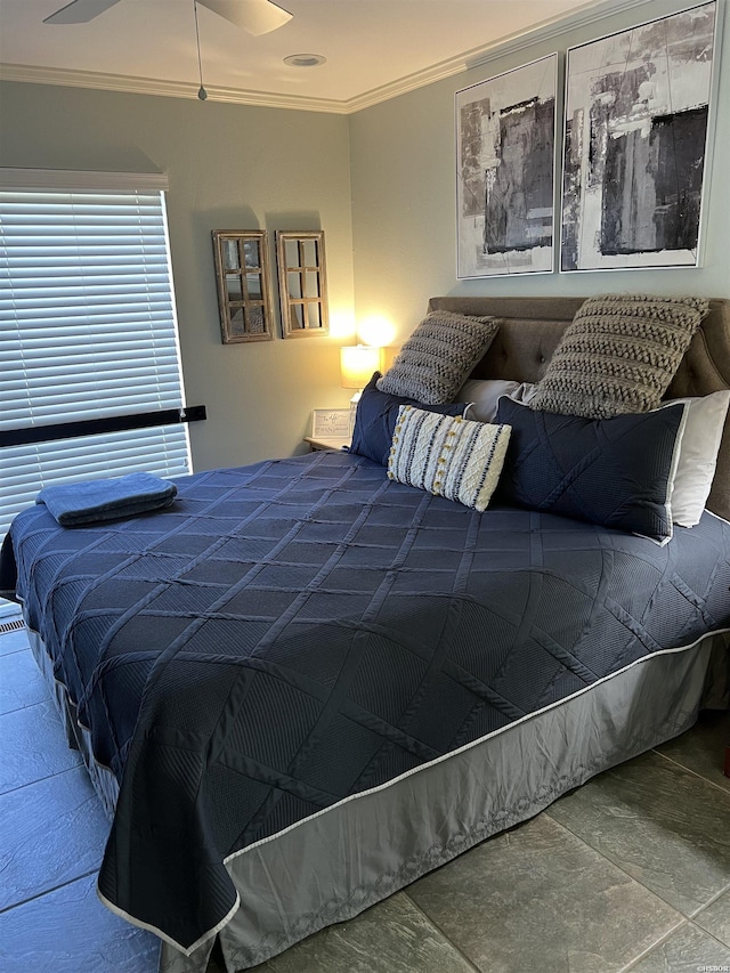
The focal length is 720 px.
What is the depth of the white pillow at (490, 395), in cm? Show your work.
Edge pixels: (459, 397), (532, 397)
Physical span ≈ 31.0 cm
Apparent span = 532 - 459 = 73 px
Distance = focal length · physical span / apparent span = 720 · 31.0 / 73 = 305.8 cm
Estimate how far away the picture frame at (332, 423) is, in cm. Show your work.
Edge pixels: (310, 423), (350, 423)
Physical span ≈ 24.1 cm
Apparent span = 350 - 310 = 40 px
Distance = focal length · physical span / apparent span = 720 · 24.1 / 40 = 433.8 cm
